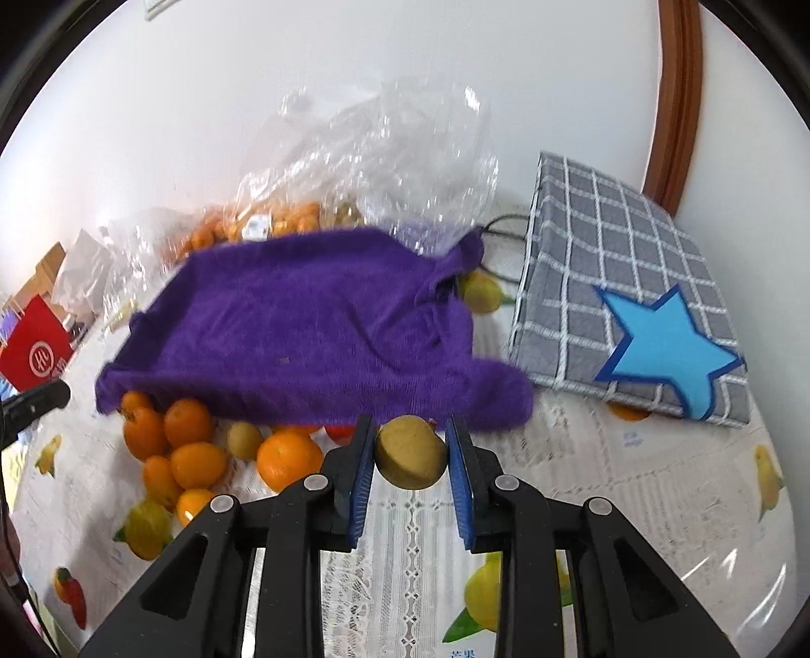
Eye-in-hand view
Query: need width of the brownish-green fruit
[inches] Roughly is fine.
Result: 1
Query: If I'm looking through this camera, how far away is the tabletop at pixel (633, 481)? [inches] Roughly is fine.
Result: 6
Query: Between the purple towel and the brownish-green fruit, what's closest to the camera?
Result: brownish-green fruit
